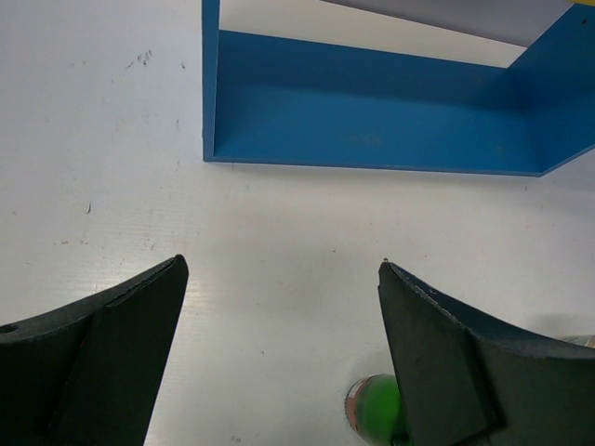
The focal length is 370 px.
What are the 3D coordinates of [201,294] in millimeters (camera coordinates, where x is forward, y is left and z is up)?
(387, 101, -73)

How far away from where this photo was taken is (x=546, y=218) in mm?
533

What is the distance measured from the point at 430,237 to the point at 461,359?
42.4 centimetres

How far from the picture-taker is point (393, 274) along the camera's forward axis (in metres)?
0.13

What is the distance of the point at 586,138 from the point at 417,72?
24.4cm

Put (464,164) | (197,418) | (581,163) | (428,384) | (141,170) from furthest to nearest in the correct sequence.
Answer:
(581,163) → (464,164) → (141,170) → (197,418) → (428,384)

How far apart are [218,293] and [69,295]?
0.478 feet

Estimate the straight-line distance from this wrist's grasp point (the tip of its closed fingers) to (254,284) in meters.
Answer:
0.26

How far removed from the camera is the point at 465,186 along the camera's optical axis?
1.693ft

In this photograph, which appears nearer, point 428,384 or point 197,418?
point 428,384

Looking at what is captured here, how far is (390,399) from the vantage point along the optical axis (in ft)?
1.02

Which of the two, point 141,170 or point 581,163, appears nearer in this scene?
point 141,170

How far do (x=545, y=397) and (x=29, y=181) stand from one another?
0.47 m

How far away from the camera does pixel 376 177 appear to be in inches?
19.11

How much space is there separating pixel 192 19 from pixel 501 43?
20.48 inches

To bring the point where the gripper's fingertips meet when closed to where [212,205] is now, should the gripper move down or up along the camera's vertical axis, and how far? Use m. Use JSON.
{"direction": "up", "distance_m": 0.040}

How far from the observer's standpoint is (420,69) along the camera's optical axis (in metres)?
0.56

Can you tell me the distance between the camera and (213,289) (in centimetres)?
39.1

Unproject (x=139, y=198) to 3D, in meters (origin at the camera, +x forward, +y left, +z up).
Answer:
(0.404, 0.174, 0.030)

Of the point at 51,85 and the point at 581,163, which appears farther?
the point at 581,163

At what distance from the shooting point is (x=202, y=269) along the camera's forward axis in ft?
1.29

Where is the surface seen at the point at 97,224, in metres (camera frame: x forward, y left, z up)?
(0.384, 0.212, 0.001)

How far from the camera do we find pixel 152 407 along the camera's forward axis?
11.9 cm

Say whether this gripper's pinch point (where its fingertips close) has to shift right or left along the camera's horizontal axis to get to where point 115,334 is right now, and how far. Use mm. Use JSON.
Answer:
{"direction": "left", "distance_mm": 40}

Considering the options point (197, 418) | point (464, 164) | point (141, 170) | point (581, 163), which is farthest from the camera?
point (581, 163)

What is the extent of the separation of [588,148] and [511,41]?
0.27m

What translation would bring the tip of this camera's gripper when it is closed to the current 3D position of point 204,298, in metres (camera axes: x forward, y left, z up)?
(0.237, 0.091, -0.060)
